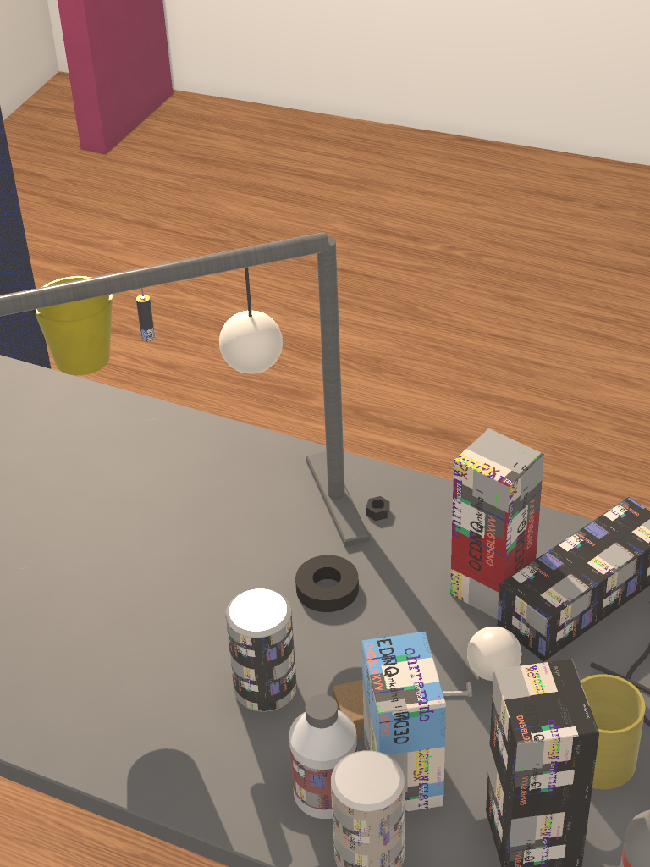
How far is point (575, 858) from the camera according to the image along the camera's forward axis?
1377 millimetres

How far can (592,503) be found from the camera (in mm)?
3068

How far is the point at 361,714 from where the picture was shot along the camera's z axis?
1510 millimetres

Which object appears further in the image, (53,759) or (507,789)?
(53,759)

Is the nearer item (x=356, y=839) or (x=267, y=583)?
(x=356, y=839)

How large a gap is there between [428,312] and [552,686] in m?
2.35

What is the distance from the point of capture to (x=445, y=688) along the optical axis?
5.154ft

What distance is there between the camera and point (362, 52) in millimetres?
4195

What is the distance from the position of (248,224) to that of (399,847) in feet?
8.94

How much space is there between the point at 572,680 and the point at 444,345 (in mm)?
2229

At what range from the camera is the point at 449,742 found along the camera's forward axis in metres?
1.52

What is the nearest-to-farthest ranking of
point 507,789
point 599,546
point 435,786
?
point 507,789 < point 435,786 < point 599,546

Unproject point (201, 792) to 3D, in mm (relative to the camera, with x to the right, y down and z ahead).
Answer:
(-123, 354, 1482)

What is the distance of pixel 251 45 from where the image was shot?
431.7 centimetres

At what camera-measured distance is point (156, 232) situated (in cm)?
391.1

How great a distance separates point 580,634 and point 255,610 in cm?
36.7

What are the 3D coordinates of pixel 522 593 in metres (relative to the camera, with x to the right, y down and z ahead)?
(0.208, 0.169, 1.581)
